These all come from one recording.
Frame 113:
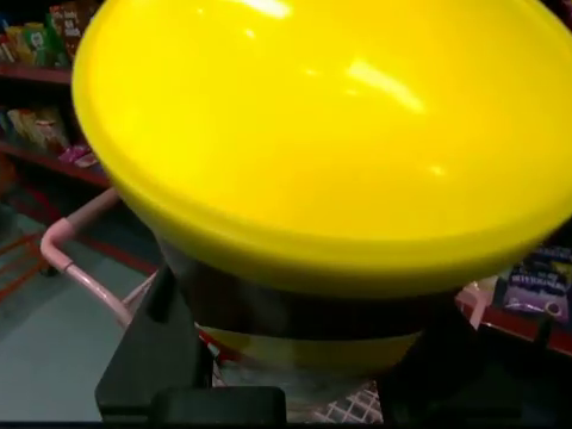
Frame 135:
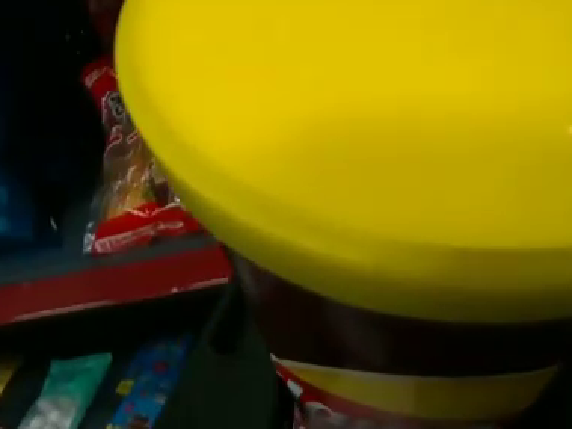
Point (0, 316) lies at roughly 0.58 m from the camera.
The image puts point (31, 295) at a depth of 0.57 m.
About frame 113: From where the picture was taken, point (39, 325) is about 1.62 m away.
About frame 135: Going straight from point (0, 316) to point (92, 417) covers 0.43 m.
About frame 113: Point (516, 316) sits 0.81 m from the camera.
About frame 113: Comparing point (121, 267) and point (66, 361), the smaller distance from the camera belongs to point (66, 361).
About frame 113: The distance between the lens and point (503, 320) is 0.82 m.
